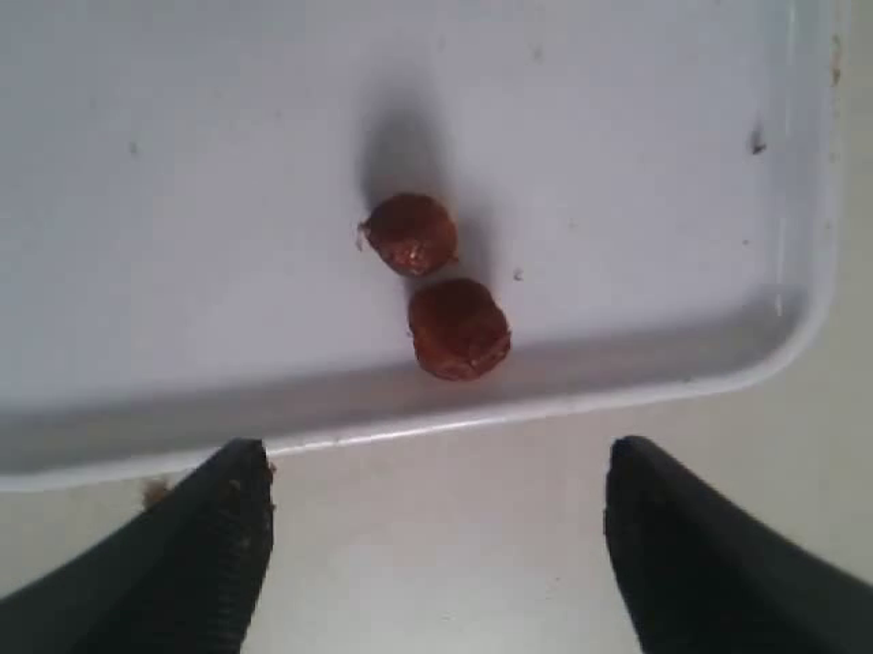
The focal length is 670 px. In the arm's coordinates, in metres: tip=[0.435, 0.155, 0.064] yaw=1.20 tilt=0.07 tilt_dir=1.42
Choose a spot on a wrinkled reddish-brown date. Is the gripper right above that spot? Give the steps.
Wrinkled reddish-brown date: at (459, 327)
Where the gripper would land: (421, 355)
Error right in the picture ~ 0.010 m
Error up in the picture ~ 0.008 m
Picture right, in the arm's axes = (cos(yaw), sin(yaw)) = (cos(1.20), sin(1.20)) = (0.362, 0.932)
Picture up, in the arm's axes = (-sin(yaw), cos(yaw)) = (-0.932, 0.362)
Move = error right * picture right + error up * picture up = 0.010 * (0.362, 0.932) + 0.008 * (-0.932, 0.362) = (-0.004, 0.012) m
New position = tip + move = (0.435, 0.155) + (-0.004, 0.012) = (0.431, 0.167) m
Length of the move = sqrt((-0.004)**2 + 0.012**2) = 0.013 m
Lined up (within 0.02 m)? 0.013 < 0.02, so yes
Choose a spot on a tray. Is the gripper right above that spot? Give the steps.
Tray: at (632, 157)
Where the gripper would land: (421, 355)
Error right in the picture ~ 0.058 m
Error up in the picture ~ 0.048 m
Picture right, in the arm's axes = (cos(yaw), sin(yaw)) = (cos(1.20), sin(1.20)) = (0.362, 0.932)
Picture up, in the arm's axes = (-sin(yaw), cos(yaw)) = (-0.932, 0.362)
Move = error right * picture right + error up * picture up = 0.058 * (0.362, 0.932) + 0.048 * (-0.932, 0.362) = (-0.024, 0.071) m
New position = tip + move = (0.435, 0.155) + (-0.024, 0.071) = (0.411, 0.226) m
Length of the move = sqrt((-0.024)**2 + 0.071**2) = 0.075 m
Lined up (within 0.02 m)? 0.075 >= 0.02, so no
